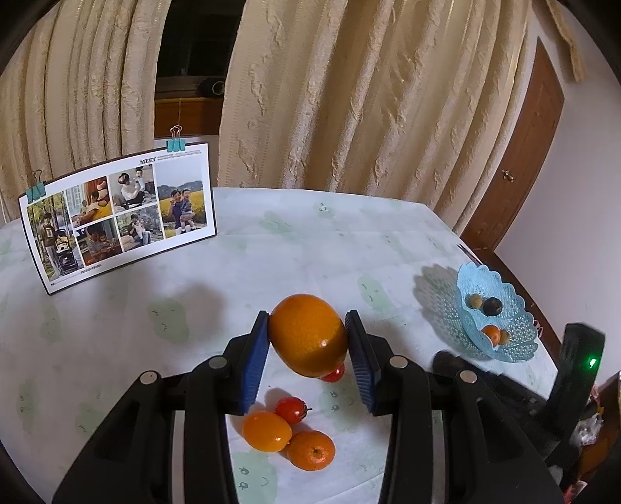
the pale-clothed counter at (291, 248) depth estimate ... 14.4 inches
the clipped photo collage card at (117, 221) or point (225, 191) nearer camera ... The clipped photo collage card at (117, 221)
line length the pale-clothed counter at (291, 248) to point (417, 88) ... 23.9 inches
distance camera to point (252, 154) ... 24.0 inches
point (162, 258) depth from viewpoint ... 11.3 inches
